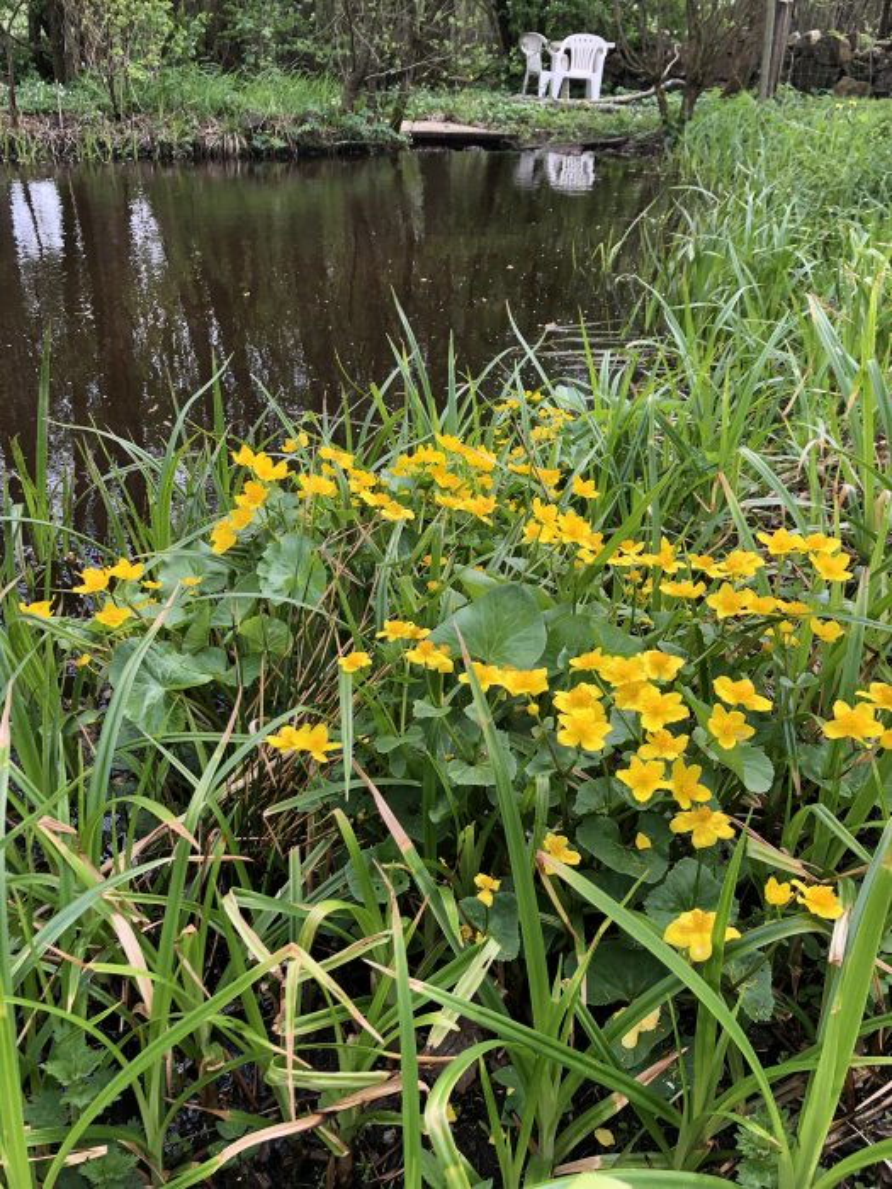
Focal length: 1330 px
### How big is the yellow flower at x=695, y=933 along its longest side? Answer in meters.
I'd guess 0.046 meters.

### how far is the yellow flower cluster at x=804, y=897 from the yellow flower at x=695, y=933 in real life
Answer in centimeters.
The distance is about 8.0 centimeters.

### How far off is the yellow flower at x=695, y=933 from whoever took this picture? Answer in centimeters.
Looks like 80.6 centimeters.

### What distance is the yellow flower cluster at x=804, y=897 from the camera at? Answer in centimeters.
It's roughly 83.3 centimeters from the lens.

